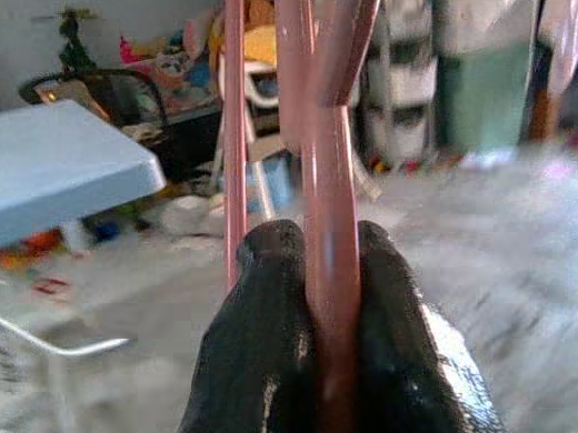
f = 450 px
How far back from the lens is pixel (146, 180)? 54.7 centimeters
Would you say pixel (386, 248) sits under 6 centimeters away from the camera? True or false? False
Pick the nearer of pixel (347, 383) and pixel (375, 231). Pixel (347, 383)
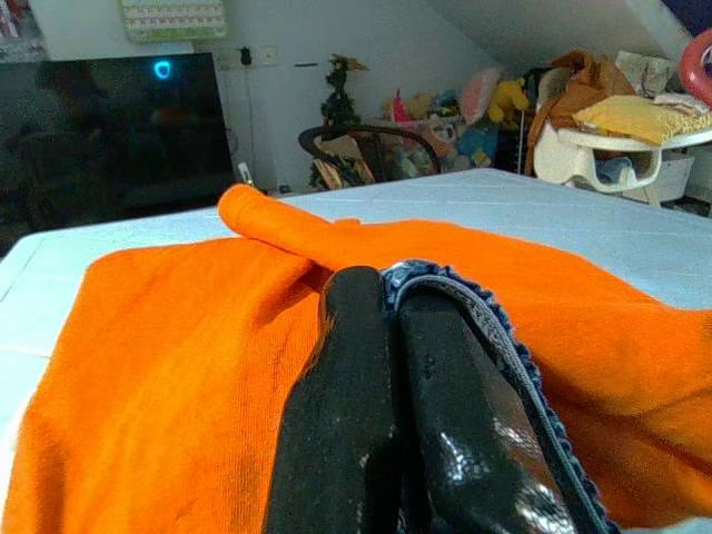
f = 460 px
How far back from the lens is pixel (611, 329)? 9.5 centimeters
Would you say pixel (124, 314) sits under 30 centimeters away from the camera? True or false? True
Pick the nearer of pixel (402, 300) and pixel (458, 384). Pixel (458, 384)
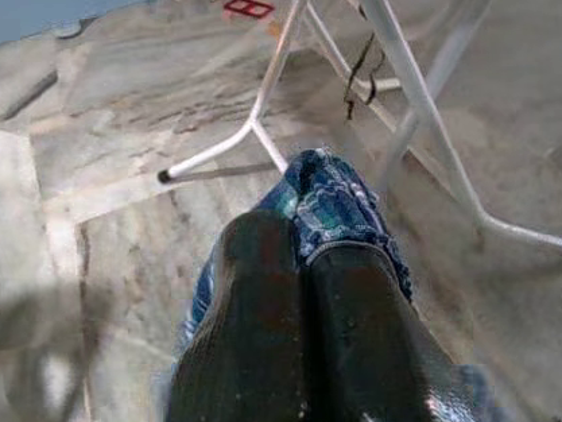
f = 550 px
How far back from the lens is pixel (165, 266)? 99.7 centimeters
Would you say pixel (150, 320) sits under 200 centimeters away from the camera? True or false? True
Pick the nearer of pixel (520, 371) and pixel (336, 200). Pixel (336, 200)
